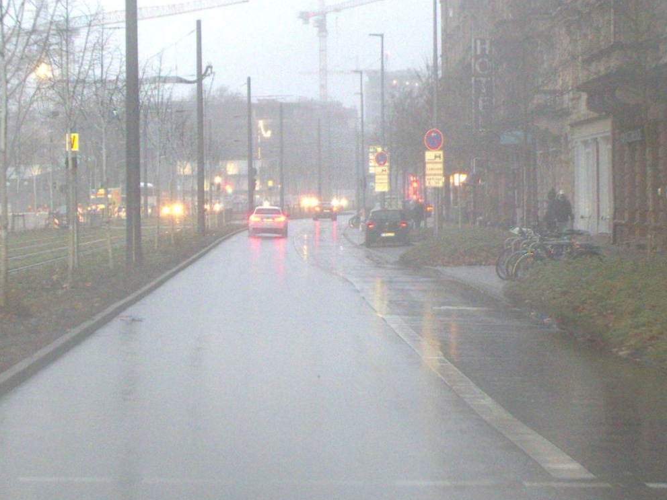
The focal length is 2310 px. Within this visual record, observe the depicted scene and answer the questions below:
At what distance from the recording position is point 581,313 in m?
32.3

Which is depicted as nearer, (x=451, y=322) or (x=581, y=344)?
(x=581, y=344)

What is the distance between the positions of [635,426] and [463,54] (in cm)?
4640

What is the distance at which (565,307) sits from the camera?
114ft

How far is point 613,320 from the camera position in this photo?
28.6 m

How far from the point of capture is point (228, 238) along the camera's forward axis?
5479 cm

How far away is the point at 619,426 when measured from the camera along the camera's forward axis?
1883 centimetres

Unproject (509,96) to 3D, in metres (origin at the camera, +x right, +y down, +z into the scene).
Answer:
(4.93, -4.27, 64.73)

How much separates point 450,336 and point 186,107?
13647 mm

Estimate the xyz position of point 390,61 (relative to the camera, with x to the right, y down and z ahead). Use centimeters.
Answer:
(162, -528, 6497)

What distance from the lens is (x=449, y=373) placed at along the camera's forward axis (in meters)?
65.1

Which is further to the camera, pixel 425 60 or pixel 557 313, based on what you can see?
pixel 425 60

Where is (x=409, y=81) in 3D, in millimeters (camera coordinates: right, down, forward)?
(2150, -4723, 64946)

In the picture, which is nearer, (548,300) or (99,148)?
(548,300)

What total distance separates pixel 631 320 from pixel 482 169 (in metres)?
37.1

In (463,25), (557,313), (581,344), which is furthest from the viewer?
(463,25)

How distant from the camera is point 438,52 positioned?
64780mm

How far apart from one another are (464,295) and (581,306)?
1282 inches

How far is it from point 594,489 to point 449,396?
171ft

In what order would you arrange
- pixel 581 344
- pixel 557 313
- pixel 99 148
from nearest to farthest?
pixel 581 344 → pixel 557 313 → pixel 99 148

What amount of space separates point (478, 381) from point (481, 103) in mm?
7767

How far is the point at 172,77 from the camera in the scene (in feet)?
179

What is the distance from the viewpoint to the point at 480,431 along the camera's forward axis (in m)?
64.8
